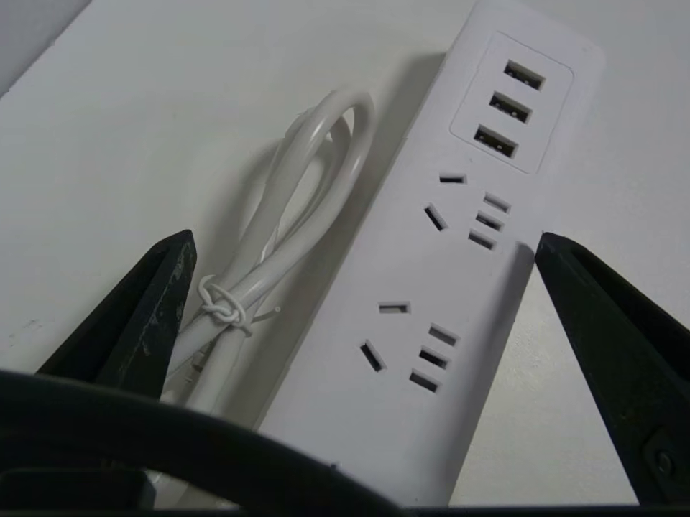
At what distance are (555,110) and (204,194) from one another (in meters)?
0.117

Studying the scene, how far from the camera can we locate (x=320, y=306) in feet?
0.390

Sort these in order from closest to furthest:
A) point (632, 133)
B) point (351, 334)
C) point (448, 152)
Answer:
point (351, 334) → point (448, 152) → point (632, 133)

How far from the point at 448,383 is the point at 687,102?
0.177 metres

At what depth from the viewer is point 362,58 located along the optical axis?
0.181 metres

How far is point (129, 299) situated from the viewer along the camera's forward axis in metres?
0.089

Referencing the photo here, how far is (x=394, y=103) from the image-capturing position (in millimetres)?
178

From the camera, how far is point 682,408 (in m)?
0.074

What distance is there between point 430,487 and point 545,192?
0.089 metres

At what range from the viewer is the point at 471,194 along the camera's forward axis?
136 mm

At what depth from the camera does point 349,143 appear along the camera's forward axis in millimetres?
160

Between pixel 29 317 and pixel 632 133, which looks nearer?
pixel 29 317

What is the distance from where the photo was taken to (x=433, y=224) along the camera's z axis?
13.1cm

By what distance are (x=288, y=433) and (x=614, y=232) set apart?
144mm

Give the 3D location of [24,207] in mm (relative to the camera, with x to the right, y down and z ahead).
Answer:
(-103, -16, 144)

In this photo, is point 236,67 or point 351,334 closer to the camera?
point 351,334

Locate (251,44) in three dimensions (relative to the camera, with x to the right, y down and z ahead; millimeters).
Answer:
(-36, -81, 175)

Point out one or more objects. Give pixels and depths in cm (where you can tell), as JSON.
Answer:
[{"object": "white power strip", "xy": [446, 273], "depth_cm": 12.7}, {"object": "bundled white cord", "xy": [295, 215]}]
